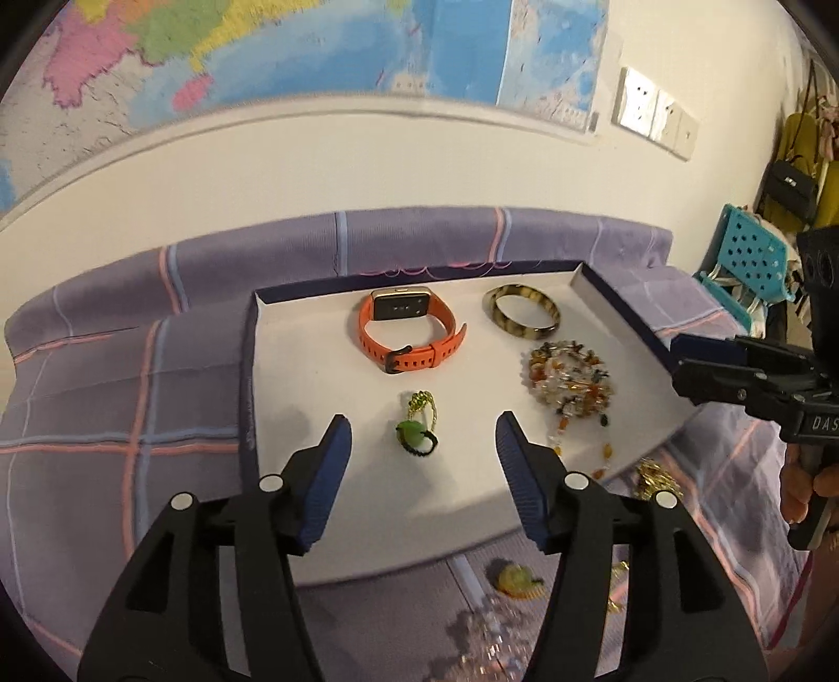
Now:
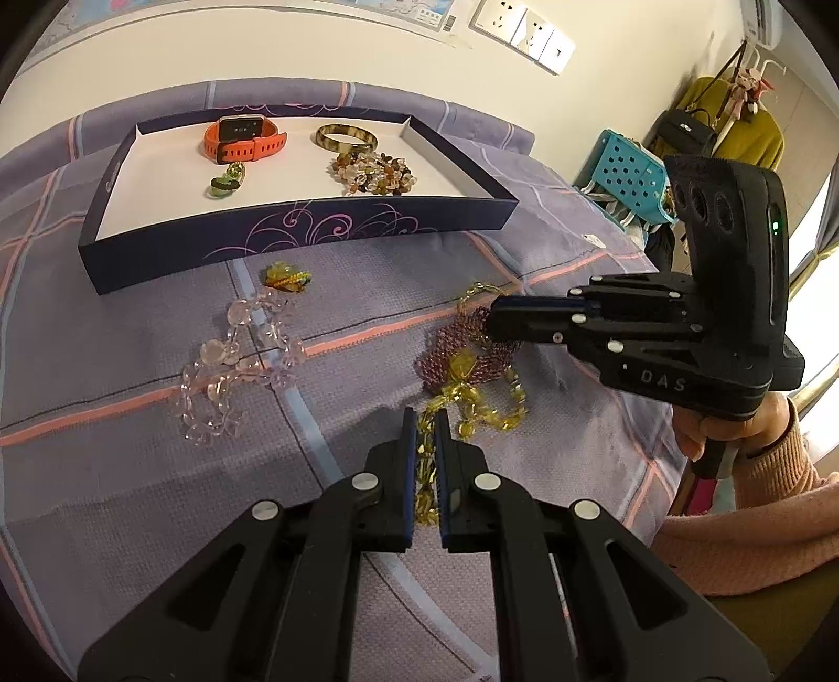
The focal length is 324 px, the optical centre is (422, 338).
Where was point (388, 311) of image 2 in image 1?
hidden
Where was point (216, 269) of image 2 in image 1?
[437, 572]
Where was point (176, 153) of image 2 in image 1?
[319, 334]
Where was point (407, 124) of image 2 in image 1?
[578, 271]
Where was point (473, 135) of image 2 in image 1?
[623, 250]
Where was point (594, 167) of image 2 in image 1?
[719, 247]
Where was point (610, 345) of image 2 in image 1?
moved
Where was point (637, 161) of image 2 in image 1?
[759, 239]
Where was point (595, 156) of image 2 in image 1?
[719, 235]
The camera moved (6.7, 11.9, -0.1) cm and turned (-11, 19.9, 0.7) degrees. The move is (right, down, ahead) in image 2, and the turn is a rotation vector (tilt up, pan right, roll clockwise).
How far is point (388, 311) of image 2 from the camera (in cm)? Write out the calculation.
Match in image 1: hidden, so can't triangulate
Depth by eye: about 16.2 cm
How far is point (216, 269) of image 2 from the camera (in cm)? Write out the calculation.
Match in image 1: (437, 572)
Lens distortion: too large to triangulate
Depth by eye: about 13.7 cm
